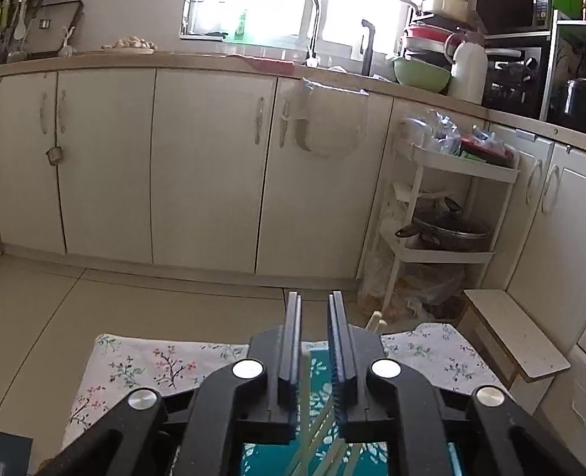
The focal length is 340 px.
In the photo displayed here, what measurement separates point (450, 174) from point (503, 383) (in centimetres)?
70.2

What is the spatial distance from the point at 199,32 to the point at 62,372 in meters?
1.442

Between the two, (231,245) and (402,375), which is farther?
(231,245)

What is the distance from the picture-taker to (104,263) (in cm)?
113.2

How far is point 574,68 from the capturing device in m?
0.830

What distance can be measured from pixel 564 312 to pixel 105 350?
3.196ft

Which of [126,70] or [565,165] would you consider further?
[126,70]

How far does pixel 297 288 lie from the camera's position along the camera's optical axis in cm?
126.2

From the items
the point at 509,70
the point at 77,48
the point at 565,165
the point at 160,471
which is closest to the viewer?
the point at 160,471

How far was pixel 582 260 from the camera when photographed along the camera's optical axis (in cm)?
61.3

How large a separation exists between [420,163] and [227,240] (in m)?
0.662

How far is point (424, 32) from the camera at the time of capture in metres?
1.080

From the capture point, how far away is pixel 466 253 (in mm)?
923

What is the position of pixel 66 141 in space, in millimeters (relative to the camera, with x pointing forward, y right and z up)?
(911, -757, 304)

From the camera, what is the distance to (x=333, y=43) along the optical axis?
1390 millimetres

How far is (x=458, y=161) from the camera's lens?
0.798m

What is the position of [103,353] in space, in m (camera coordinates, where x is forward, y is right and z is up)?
(0.331, -0.218, -0.135)

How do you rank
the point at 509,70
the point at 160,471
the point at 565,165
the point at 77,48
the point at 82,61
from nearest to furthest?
1. the point at 160,471
2. the point at 565,165
3. the point at 82,61
4. the point at 509,70
5. the point at 77,48

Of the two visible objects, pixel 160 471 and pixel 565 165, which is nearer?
pixel 160 471

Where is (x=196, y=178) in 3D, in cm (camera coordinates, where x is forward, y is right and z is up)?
(102.4, -30.3, 18.2)

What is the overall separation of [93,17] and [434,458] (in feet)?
5.892

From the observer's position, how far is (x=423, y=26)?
108.1 cm

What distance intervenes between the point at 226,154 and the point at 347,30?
3.074 feet
